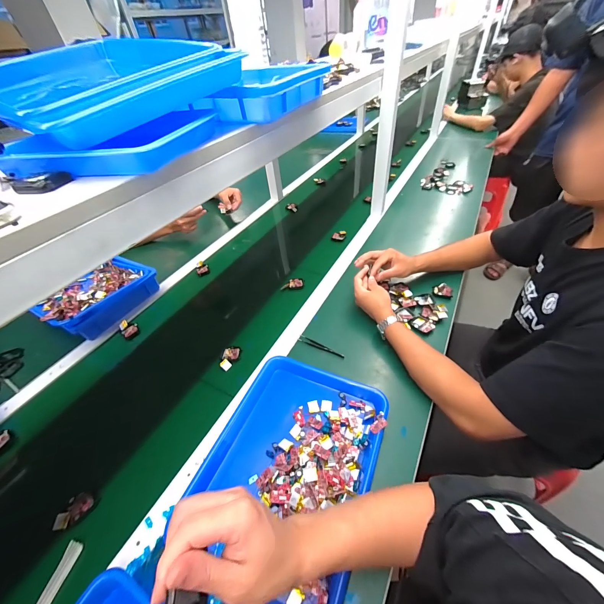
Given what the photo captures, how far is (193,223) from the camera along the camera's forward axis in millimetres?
946

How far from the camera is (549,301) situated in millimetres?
466

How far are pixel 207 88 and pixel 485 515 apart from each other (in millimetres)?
558

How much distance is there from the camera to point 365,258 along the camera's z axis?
671mm

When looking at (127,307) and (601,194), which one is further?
(127,307)

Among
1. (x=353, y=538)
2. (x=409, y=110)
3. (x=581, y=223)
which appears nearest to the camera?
(x=353, y=538)

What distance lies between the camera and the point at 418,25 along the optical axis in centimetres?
129.1

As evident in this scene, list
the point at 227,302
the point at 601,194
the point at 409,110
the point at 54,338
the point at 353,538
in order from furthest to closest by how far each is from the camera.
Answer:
the point at 409,110
the point at 227,302
the point at 54,338
the point at 601,194
the point at 353,538

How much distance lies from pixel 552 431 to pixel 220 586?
451mm

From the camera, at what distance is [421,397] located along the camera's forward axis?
50.7cm

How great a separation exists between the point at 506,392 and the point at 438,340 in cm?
19.3

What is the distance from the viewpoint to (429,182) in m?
1.10

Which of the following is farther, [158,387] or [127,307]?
[158,387]

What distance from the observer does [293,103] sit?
1.323 ft

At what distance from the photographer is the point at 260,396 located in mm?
525

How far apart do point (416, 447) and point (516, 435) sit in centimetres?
14.3

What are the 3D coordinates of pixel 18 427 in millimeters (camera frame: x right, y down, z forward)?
(-589, 262, 570)

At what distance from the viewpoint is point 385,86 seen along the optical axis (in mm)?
718

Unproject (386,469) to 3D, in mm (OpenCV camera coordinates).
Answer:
(135, 268, 439)

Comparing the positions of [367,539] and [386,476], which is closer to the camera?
[367,539]

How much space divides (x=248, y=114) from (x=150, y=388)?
2.477 ft

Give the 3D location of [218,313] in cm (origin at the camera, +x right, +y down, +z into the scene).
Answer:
(-38.2, 5.2, 125.8)

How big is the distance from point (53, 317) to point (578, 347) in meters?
0.97
